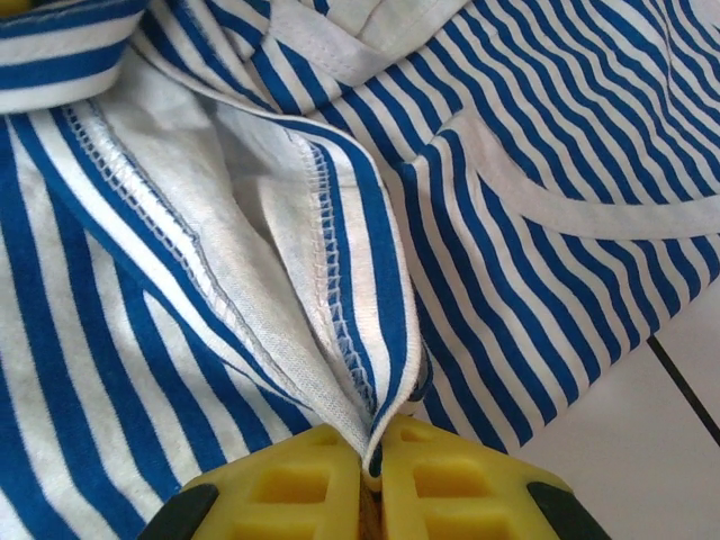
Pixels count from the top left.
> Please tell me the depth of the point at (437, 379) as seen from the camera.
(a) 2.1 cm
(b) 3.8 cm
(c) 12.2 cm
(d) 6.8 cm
(c)
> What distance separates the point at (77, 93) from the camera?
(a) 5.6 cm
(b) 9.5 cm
(b)
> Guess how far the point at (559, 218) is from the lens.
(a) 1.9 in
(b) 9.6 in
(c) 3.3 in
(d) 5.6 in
(d)
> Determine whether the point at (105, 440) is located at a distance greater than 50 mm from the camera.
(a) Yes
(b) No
(a)
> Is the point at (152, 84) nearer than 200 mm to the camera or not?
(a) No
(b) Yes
(b)
